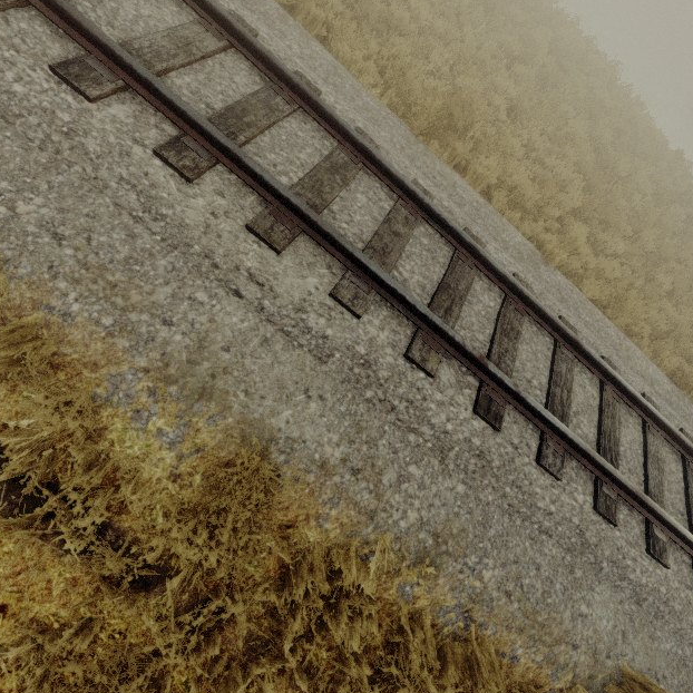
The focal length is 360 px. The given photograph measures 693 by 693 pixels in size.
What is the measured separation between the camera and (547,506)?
3921 millimetres

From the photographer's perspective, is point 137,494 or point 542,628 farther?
point 542,628

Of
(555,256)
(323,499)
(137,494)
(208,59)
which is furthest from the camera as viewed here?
(555,256)

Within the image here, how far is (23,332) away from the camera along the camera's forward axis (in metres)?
2.48

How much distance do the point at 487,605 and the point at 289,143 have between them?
5.20 meters

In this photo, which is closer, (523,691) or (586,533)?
(523,691)

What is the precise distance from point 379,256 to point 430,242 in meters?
1.01

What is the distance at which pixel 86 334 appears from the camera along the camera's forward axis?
8.65 feet

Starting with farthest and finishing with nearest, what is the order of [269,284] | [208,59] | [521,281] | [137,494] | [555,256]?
[555,256] → [521,281] → [208,59] → [269,284] → [137,494]

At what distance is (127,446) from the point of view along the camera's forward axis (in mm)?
2738

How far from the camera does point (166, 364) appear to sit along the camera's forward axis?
9.06 feet

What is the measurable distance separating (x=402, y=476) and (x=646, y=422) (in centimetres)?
450

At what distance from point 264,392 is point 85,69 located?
320 cm

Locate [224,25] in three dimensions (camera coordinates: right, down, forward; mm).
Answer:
(-1379, -3633, 4062)

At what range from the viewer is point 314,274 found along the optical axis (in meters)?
3.53

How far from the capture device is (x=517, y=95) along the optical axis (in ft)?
30.1

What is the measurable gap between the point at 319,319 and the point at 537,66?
12481 millimetres

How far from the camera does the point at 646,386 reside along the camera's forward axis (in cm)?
611

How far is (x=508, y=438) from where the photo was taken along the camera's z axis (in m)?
3.96

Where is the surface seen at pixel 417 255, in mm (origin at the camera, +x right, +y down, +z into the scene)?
(867, -1110, 4377)

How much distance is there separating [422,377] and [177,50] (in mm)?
4204

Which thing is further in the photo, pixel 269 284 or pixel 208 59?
pixel 208 59

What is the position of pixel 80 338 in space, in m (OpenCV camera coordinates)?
(-1.96, -0.06, 2.63)
